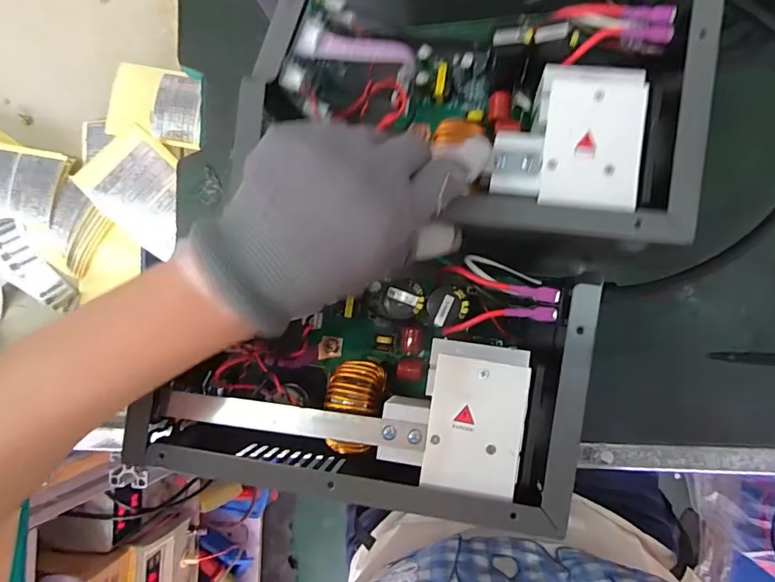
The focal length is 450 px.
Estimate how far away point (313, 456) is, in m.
0.246
